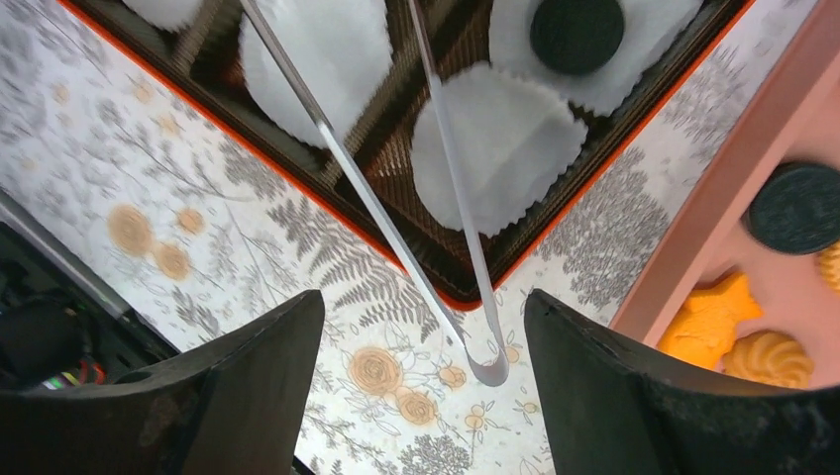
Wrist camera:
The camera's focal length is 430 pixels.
If I wanted my jaws lined up with the black disc at column 576, row 25, how far would I slide sideways, in m?
0.078 to the right
Lateral offset, tool tip to the pink tray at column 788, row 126, in m?
0.166 to the right
Moving forward 0.33 m along where it's aimed, does the hand stay short of the black disc at column 576, row 25?
nope
